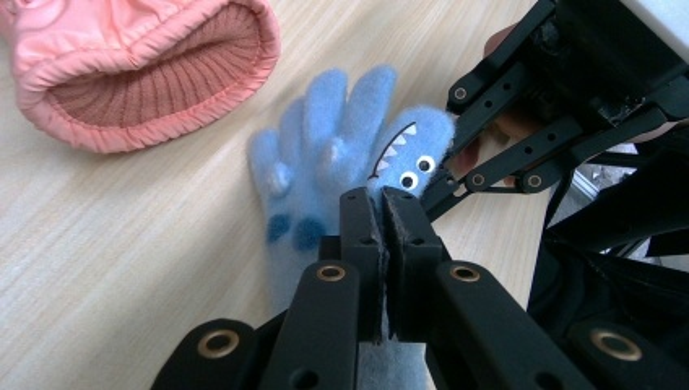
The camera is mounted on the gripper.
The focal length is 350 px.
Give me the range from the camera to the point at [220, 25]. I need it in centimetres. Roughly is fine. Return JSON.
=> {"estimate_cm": 14}
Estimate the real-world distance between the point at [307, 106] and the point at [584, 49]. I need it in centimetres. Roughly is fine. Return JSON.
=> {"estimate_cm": 11}
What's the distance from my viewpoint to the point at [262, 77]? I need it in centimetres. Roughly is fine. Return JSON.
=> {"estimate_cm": 17}
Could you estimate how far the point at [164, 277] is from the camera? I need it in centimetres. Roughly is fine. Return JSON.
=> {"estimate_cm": 14}
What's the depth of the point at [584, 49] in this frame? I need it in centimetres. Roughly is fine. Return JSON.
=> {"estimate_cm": 13}
